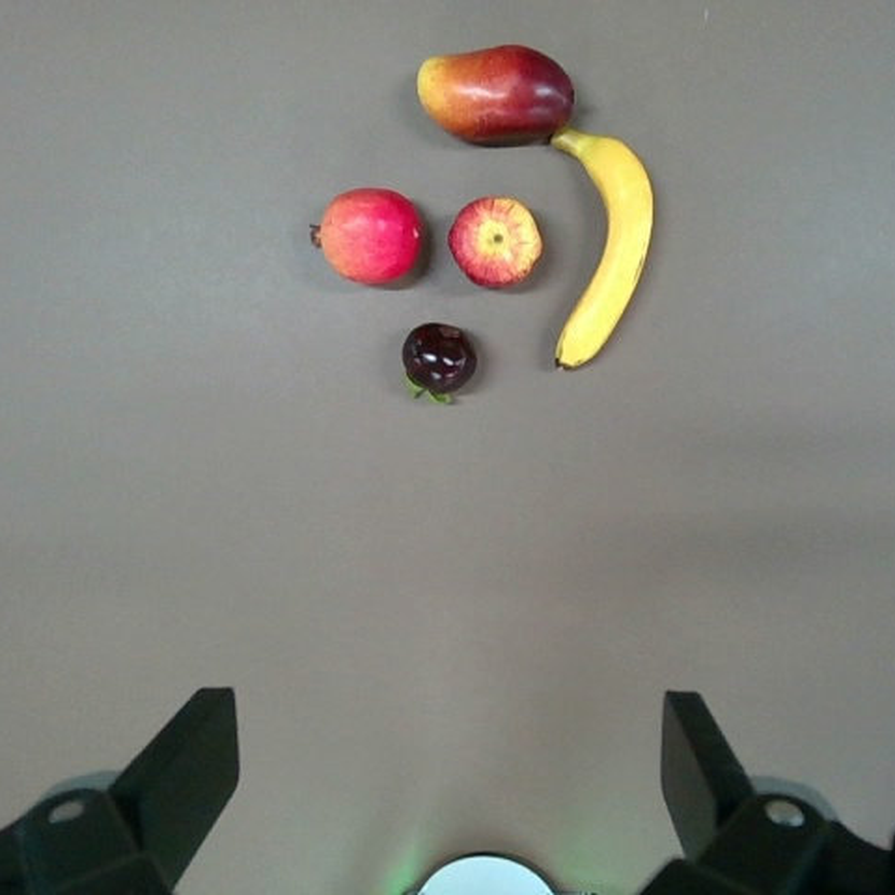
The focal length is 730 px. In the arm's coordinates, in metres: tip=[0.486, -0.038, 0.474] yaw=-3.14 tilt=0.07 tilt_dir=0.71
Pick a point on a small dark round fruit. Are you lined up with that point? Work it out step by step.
Small dark round fruit: at (437, 349)
Where the gripper would land: (514, 451)
Error right in the picture ≈ -0.059 m
Error up in the picture ≈ 0.090 m
Picture right, in the arm's axes = (cos(yaw), sin(yaw)) = (cos(-3.14), sin(-3.14)) = (-1.000, -0.002)
Picture up, in the arm's axes = (-sin(yaw), cos(yaw)) = (0.002, -1.000)
Move = error right × picture right + error up × picture up = -0.059 × (-1.000, -0.002) + 0.090 × (0.002, -1.000) = (0.059, -0.090) m
Target = tip + move = (0.486, -0.038) + (0.059, -0.090) = (0.545, -0.128) m
Distance to move = √(0.059² + (-0.090)²) = 0.108 m
Lined up (within 0.02 m)? 0.108 ≥ 0.02, so no
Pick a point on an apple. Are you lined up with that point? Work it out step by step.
Apple: at (495, 241)
Where the gripper would land: (514, 451)
Error right in the picture ≈ -0.011 m
Error up in the picture ≈ 0.171 m
Picture right, in the arm's axes = (cos(yaw), sin(yaw)) = (cos(-3.14), sin(-3.14)) = (-1.000, -0.002)
Picture up, in the arm's axes = (-sin(yaw), cos(yaw)) = (0.002, -1.000)
Move = error right × picture right + error up × picture up = -0.011 × (-1.000, -0.002) + 0.171 × (0.002, -1.000) = (0.011, -0.171) m
Target = tip + move = (0.486, -0.038) + (0.011, -0.171) = (0.497, -0.209) m
Distance to move = √(0.011² + (-0.171)²) = 0.171 m
Lined up (within 0.02 m)? 0.171 ≥ 0.02, so no
